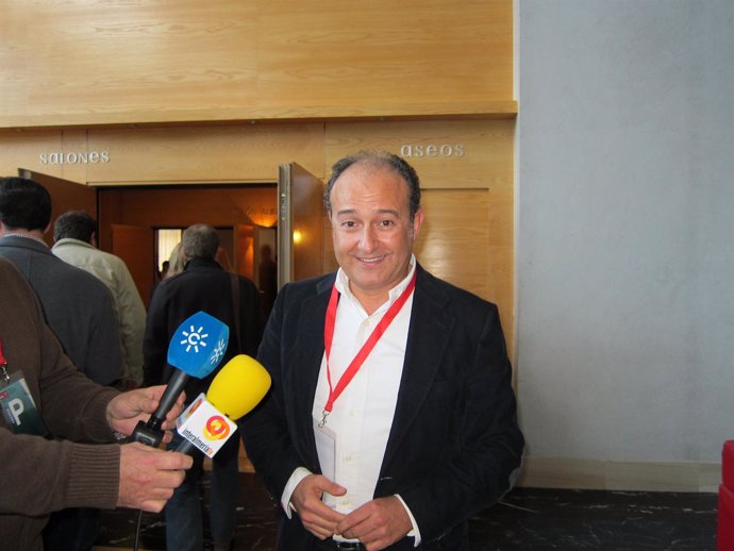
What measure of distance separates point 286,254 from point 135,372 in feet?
4.13

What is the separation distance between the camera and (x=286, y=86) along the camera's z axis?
4504 millimetres

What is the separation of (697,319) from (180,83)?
4.45 meters

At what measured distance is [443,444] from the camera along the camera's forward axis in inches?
54.9

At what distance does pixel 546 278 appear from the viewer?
410 cm

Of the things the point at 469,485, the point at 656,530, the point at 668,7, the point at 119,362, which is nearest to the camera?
the point at 469,485

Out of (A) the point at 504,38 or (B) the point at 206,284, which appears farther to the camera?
(A) the point at 504,38

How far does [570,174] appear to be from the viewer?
4.06m

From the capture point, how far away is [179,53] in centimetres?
458

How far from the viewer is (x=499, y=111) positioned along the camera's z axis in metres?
4.15

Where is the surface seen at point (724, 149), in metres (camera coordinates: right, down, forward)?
(2.58, -0.91, 3.94)

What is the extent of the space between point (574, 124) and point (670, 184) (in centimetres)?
81

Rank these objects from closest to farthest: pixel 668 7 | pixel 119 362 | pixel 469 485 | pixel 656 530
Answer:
pixel 469 485 → pixel 119 362 → pixel 656 530 → pixel 668 7

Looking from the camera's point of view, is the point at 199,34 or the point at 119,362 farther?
the point at 199,34

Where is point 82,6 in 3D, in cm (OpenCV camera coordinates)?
(-243, -229, 466)

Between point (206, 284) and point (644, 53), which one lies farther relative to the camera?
point (644, 53)

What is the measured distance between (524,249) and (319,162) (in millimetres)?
1781

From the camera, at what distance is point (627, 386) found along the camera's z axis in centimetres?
403

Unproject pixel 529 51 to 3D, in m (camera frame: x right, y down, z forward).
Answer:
(1.21, -1.67, 4.07)

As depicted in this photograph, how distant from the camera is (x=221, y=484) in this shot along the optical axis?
9.68 ft

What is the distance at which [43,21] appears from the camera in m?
4.70

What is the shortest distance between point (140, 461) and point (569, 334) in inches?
143

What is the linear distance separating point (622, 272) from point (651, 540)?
1.79m
